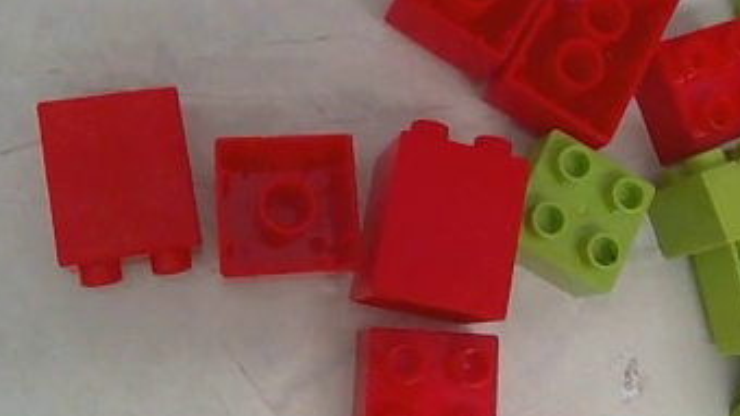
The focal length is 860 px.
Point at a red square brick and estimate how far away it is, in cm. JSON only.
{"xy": [429, 399], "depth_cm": 19.8}
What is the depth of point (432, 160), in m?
0.196
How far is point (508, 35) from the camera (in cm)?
21.5
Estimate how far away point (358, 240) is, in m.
0.197
